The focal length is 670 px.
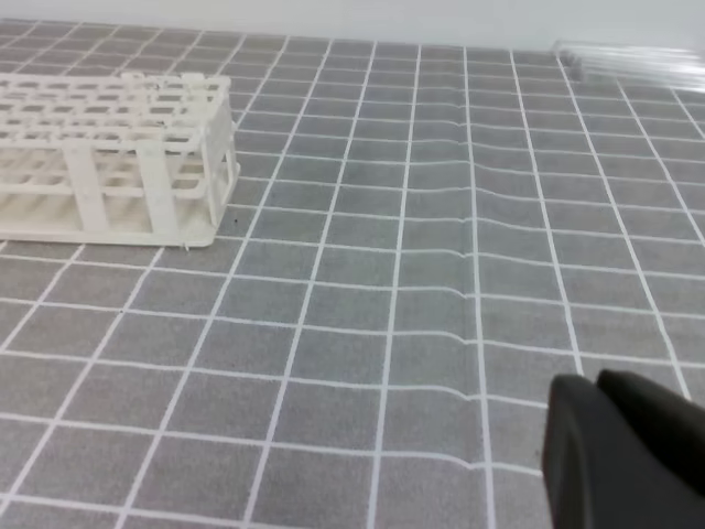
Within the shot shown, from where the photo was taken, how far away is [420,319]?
0.352 metres

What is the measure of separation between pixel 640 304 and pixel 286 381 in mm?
197

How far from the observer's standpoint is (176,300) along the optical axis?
0.363m

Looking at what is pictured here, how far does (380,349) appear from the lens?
33.3 cm

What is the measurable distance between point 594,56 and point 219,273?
48.2cm

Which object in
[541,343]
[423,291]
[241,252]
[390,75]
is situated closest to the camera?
[541,343]

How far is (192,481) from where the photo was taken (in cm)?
27.0

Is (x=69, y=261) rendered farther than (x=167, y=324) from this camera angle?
Yes

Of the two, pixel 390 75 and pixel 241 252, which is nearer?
pixel 241 252

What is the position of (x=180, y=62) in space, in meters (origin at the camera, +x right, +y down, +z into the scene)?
(-0.158, -0.216, 0.661)

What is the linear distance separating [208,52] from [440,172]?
32.5 centimetres

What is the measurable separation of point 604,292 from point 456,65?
36.5 centimetres

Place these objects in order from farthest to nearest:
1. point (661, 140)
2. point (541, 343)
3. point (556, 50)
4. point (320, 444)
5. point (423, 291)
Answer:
point (556, 50) → point (661, 140) → point (423, 291) → point (541, 343) → point (320, 444)

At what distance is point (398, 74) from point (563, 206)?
0.263 m

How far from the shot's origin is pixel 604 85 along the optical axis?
24.54 inches

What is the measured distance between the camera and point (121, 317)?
350mm

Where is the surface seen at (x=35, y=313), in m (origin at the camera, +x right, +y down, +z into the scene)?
(-0.159, 0.016, 0.353)

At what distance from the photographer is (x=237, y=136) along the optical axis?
52.8cm

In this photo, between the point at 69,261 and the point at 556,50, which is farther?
the point at 556,50

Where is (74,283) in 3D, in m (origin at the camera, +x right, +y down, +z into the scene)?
(-0.148, 0.001, 0.374)

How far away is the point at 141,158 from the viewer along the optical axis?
35.7 centimetres

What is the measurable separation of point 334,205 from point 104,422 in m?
0.213

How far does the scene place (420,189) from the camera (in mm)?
464
